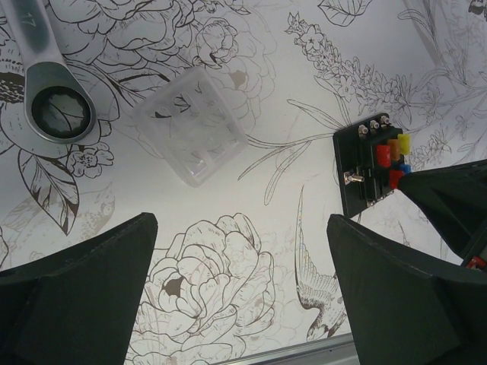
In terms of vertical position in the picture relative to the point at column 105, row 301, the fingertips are further up.
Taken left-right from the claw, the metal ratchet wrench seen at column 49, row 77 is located 9.0 cm to the left.
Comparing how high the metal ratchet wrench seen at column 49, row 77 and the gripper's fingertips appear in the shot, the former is higher.
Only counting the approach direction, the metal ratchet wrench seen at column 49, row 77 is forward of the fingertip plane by 5.1 cm.
